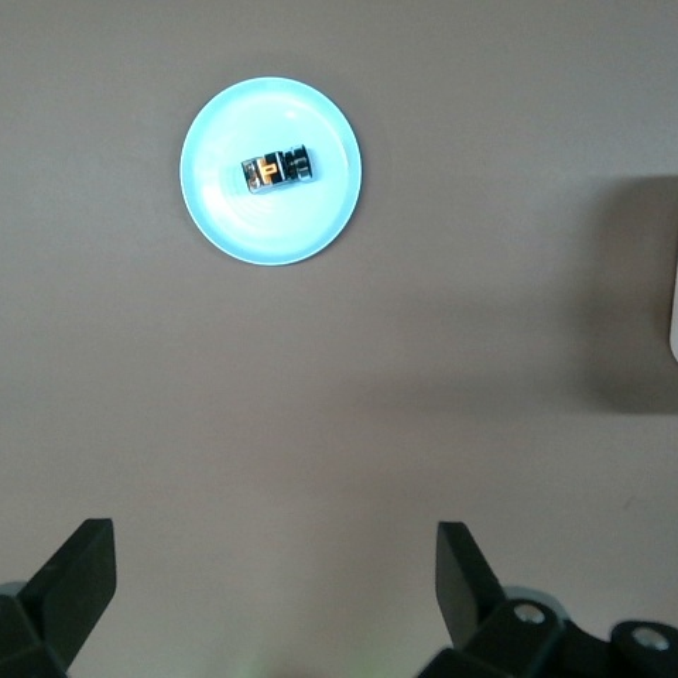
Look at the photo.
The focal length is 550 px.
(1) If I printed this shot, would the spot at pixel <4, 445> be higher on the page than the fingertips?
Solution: yes
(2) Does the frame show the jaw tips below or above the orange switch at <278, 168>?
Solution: below
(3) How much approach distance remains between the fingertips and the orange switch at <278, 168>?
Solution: about 39.3cm
